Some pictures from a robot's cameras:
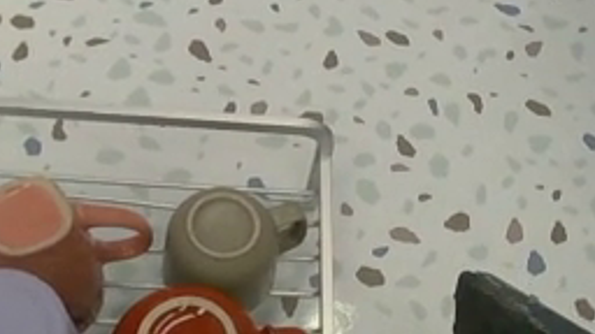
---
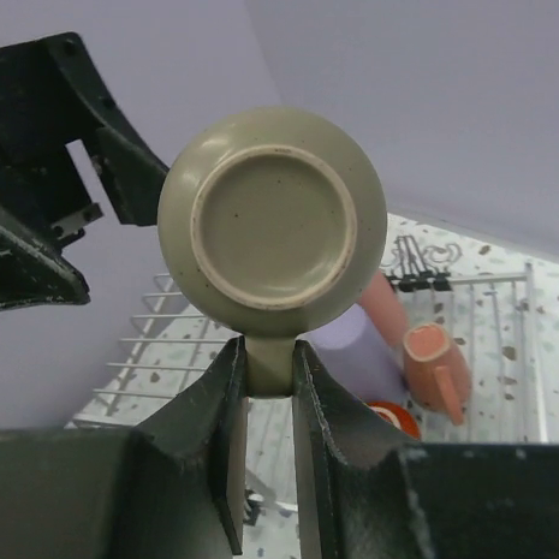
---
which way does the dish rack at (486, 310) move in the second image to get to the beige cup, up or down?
Up
